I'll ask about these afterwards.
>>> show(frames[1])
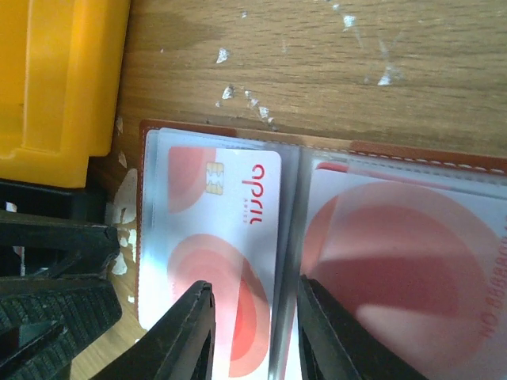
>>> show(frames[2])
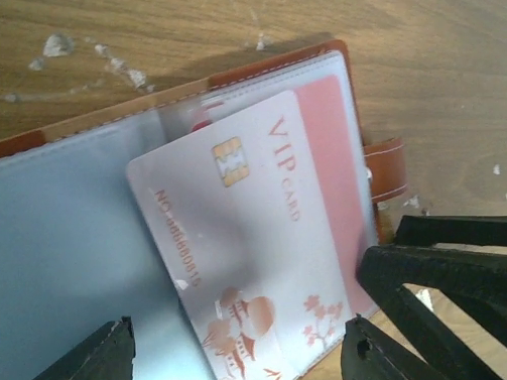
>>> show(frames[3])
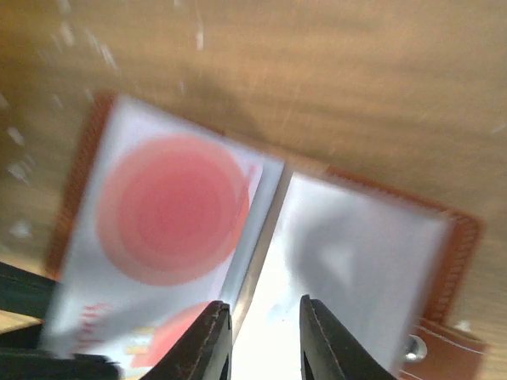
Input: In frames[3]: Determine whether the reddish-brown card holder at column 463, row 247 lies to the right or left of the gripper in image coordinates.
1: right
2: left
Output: 1
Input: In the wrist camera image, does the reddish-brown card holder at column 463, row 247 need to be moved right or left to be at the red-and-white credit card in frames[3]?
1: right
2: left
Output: 2
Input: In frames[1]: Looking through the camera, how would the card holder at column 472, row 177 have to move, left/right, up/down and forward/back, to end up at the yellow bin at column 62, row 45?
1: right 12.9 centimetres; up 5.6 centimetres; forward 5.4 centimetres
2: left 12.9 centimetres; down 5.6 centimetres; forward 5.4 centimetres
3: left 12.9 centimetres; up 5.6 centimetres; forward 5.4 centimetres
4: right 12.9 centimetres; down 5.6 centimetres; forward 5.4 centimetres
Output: 3
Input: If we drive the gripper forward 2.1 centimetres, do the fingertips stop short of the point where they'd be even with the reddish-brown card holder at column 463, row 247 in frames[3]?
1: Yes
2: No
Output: 1
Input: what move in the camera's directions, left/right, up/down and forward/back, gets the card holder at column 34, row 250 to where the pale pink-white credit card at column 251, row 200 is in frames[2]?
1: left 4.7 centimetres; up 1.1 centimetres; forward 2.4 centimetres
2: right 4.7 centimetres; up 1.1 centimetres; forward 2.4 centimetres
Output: 2
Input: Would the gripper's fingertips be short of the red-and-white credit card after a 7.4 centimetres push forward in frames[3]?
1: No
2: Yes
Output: 1
